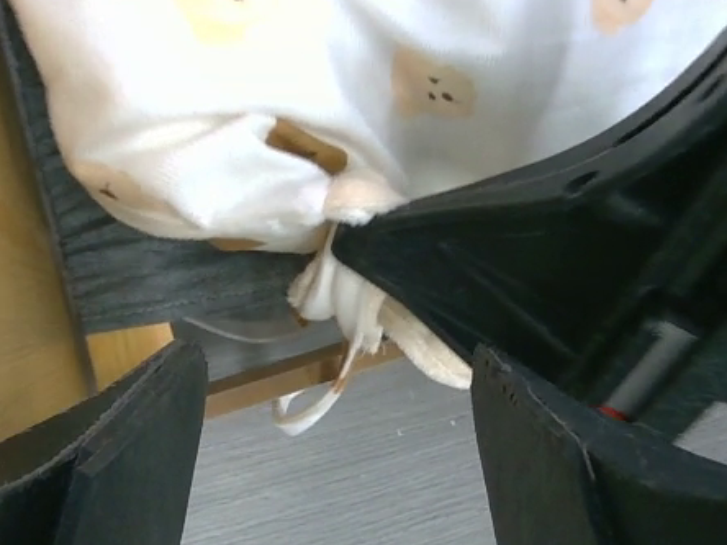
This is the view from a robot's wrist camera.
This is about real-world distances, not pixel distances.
Compute the norm of the vector from pixel [139, 537] to pixel [136, 64].
Somewhere around 12.4 cm.
Depth comparison between pixel [259, 85] and pixel [605, 30]: which is farther?
pixel [605, 30]
Is the gap between the camera and pixel [179, 20] smaller than 36 cm? (yes/no)
yes
Tell which is farther away: pixel [139, 537] or pixel [136, 64].
It's pixel [136, 64].
What's the z-distance of pixel [171, 133] from the camera?
17.9 cm.
Based on this photo, what's the distance between pixel [307, 282] and pixel [259, 85]?
Estimated: 6.3 cm.
